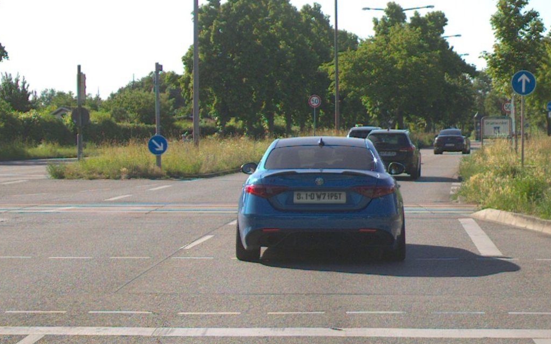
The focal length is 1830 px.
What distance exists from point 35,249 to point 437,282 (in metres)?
6.07

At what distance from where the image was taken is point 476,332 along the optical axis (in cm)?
1350

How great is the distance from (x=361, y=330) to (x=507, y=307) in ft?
6.68

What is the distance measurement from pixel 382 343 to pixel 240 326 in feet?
4.08

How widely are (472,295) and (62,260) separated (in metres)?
5.34

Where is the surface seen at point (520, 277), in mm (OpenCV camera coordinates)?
(2414, 1041, 18061)

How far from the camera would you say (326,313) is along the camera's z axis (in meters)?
14.7

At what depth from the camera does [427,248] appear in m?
22.3

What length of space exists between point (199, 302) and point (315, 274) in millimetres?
2952

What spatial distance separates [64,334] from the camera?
1319cm

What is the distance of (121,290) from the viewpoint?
54.3ft

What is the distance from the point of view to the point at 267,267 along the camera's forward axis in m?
19.2

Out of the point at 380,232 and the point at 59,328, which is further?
the point at 380,232

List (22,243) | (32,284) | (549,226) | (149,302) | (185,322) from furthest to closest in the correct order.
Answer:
(549,226) > (22,243) > (32,284) > (149,302) > (185,322)

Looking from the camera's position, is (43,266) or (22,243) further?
(22,243)

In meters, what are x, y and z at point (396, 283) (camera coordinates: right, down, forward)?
(1.15, 1.06, 17.42)

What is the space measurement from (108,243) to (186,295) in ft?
23.2

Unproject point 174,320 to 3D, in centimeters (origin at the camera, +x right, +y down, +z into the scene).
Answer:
(-77, 114, 1417)

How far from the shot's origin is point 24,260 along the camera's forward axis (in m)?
20.0

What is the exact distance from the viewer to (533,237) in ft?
80.6

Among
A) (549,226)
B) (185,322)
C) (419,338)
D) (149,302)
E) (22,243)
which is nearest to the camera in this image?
(419,338)

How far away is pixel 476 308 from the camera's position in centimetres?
1513

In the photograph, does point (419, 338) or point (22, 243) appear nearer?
point (419, 338)
